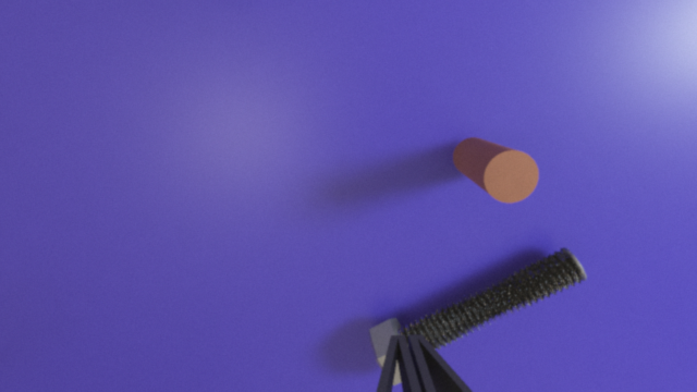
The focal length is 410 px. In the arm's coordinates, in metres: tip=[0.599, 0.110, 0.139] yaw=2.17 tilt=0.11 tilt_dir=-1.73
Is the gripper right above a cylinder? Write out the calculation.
Cylinder: pixel (496, 169)
Spot straight below the gripper: (386, 202)
Gap right in the picture ≈ 0.040 m
Gap up in the picture ≈ 0.028 m
Picture right, in the arm's axes = (cos(yaw), sin(yaw)) = (cos(2.17), sin(2.17)) = (-0.564, 0.826)
Picture up, in the arm's axes = (-sin(yaw), cos(yaw)) = (-0.826, -0.564)
Move = gap right × picture right + gap up × picture up = 0.040 × (-0.564, 0.826) + 0.028 × (-0.826, -0.564) = (-0.046, 0.017) m
Target = tip + move = (0.599, 0.110) + (-0.046, 0.017) = (0.553, 0.127) m
Distance to move = √((-0.046)² + 0.017²) = 0.049 m
Lined up (within 0.02 m)? 0.049 ≥ 0.02, so no
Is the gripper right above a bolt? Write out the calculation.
Bolt: pixel (484, 307)
Spot straight below the gripper: (386, 202)
Gap right in the picture ≈ 0.050 m
Gap up in the picture ≈ -0.050 m
Picture right, in the arm's axes = (cos(yaw), sin(yaw)) = (cos(2.17), sin(2.17)) = (-0.564, 0.826)
Picture up, in the arm's axes = (-sin(yaw), cos(yaw)) = (-0.826, -0.564)
Move = gap right × picture right + gap up × picture up = 0.050 × (-0.564, 0.826) + (-0.050) × (-0.826, -0.564) = (0.013, 0.070) m
Target = tip + move = (0.599, 0.110) + (0.013, 0.070) = (0.612, 0.180) m
Distance to move = √(0.013² + 0.070²) = 0.071 m
Lined up (within 0.02 m)? 0.071 ≥ 0.02, so no
